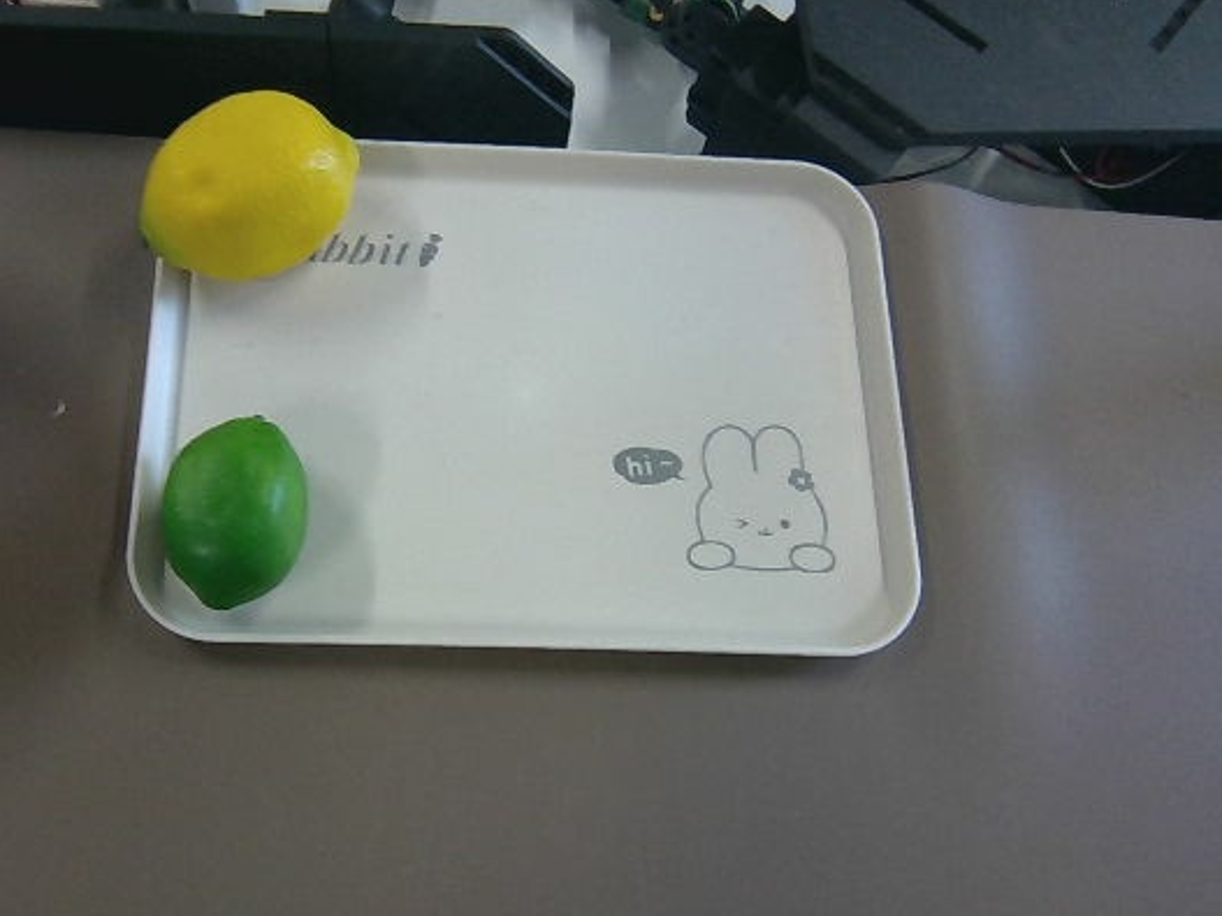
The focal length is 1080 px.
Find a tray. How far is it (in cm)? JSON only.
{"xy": [580, 388], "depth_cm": 45.1}
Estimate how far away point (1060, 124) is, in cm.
48.4
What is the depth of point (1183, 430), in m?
0.459
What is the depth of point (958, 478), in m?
0.448
